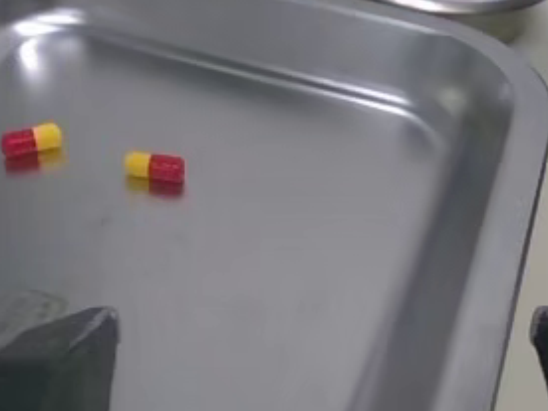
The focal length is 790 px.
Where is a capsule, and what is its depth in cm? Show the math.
Pixel: (32, 139)
Edge pixels: (3, 146), (61, 134)
Apparent size = sqrt((61 - 3)^2 + (146 - 134)^2) = 59 px
Actual size: about 1.8 cm
Depth = focal length * actual size / apparent size = 790 * 1.8 / 59 = 24.1 cm
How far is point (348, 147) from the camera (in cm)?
25.0
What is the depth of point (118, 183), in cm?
23.6
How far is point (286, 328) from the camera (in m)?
0.196
